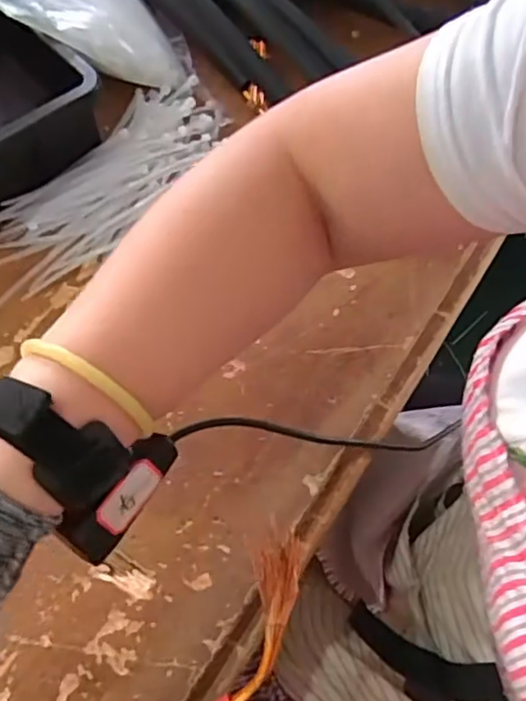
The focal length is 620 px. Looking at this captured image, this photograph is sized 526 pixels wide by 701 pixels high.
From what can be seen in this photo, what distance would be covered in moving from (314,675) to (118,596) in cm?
17.1

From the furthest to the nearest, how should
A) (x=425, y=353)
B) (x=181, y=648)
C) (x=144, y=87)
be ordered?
1. (x=144, y=87)
2. (x=425, y=353)
3. (x=181, y=648)

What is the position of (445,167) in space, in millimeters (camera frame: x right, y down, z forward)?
(80, -79, 267)

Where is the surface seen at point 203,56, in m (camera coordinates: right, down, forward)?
(-0.045, -0.238, 0.526)

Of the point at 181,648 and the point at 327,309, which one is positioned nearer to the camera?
the point at 181,648

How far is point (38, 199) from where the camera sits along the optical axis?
479mm

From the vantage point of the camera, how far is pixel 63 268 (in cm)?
45.8

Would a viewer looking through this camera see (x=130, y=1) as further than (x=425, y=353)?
Yes

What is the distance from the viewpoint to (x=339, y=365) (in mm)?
415

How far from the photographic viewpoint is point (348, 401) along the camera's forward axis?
1.322 ft

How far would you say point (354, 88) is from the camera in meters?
0.294

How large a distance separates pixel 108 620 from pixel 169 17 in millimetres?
468

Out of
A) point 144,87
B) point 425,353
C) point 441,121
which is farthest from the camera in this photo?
point 144,87

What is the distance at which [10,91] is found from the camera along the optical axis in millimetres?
517

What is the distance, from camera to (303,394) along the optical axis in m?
0.407

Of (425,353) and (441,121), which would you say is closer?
(441,121)

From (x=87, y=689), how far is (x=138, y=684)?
1.08 inches

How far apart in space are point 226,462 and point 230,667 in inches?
4.67

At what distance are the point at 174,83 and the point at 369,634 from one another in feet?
1.502

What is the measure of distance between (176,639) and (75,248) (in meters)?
0.275

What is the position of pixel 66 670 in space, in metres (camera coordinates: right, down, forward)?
(-0.107, 0.177, 0.344)

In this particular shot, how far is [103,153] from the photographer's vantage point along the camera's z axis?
485mm

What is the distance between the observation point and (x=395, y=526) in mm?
508
